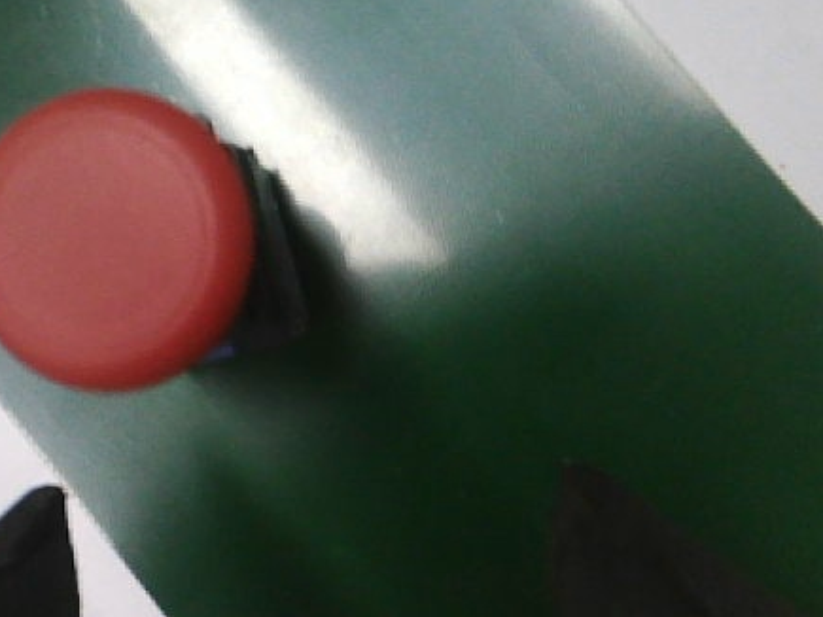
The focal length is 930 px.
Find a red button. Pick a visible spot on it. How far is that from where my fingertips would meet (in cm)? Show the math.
Where the fingertips would meet: at (328, 550), depth ≈ 11.7 cm
Red button: at (110, 245), depth ≈ 10.6 cm
Forward = object depth − fingertip depth = 10.6 − 11.7 = -1.1 cm
Right of the fingertips ≈ -2.5 cm
Down from the fingertips ≈ -3.8 cm
Total distance = √(forward² + right² + down²) = √((-1.1)² + (-2.5)² + (-3.8)²) = 4.7 cm
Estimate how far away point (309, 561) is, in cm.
18.9
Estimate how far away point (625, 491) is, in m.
0.104
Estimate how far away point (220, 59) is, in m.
0.192
